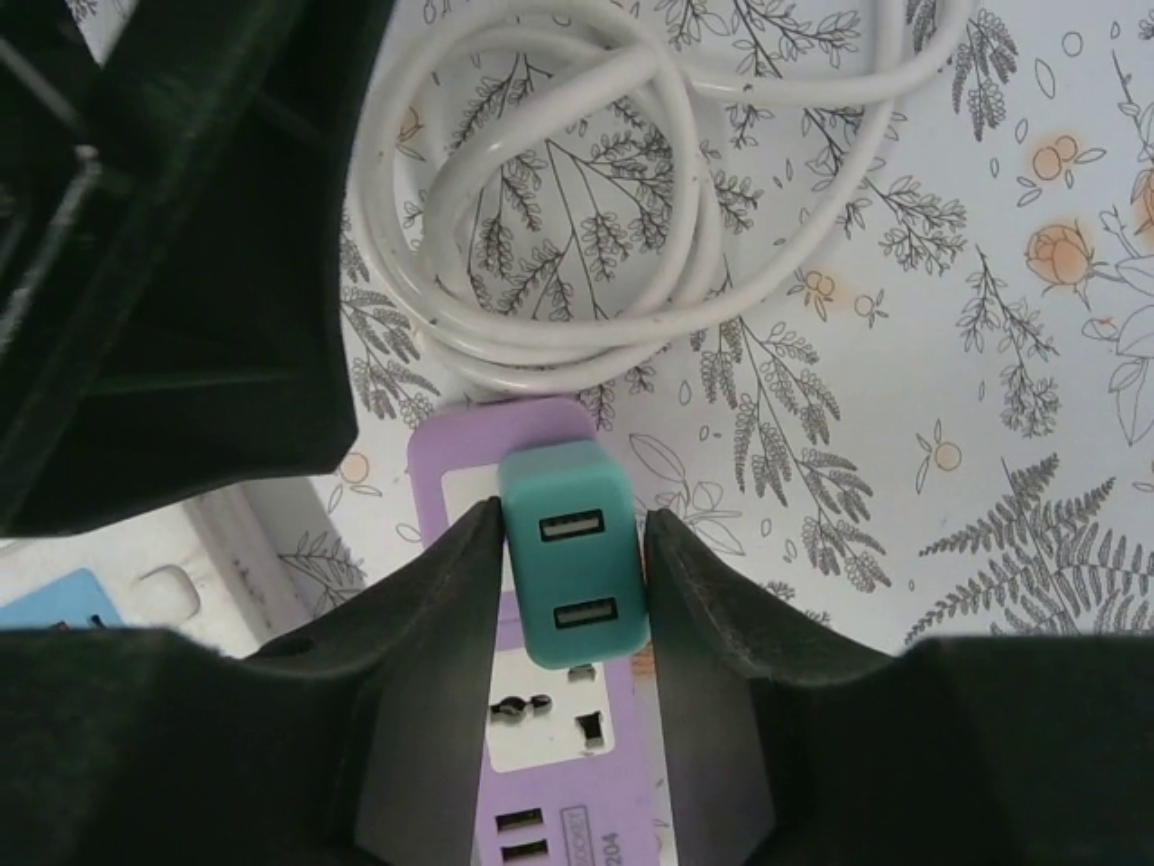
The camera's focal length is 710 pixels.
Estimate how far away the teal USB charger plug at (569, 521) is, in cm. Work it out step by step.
Actual size ≈ 4.6 cm
Opposite edges: (558, 446), (591, 660)
Size in the image = √((591 - 558)² + (660 - 446)²) = 217 px
Distance = focal length × actual size / size in the image = 710 × 4.6 / 217 = 15.1 cm
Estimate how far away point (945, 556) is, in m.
0.216
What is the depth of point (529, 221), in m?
0.205
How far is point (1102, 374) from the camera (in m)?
0.209
